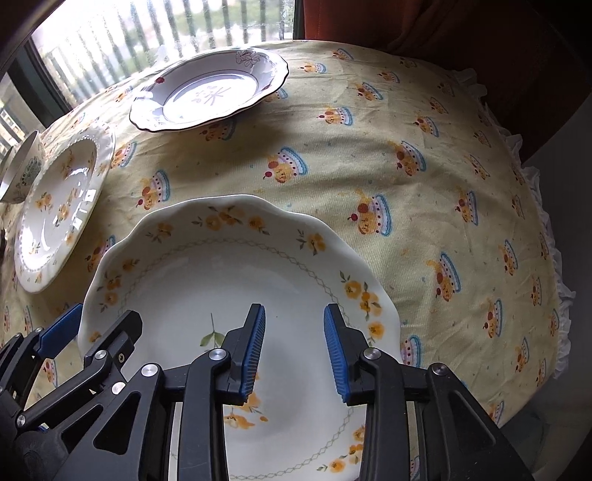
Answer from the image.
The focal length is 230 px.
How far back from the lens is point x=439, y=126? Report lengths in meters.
About 0.21 meters

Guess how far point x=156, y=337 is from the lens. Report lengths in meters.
About 0.13 meters

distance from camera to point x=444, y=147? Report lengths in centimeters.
About 20 centimeters

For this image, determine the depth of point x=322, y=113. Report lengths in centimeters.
About 20 centimeters

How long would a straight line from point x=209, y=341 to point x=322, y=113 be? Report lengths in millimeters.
About 229 millimeters

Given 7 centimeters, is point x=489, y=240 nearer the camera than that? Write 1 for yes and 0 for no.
0

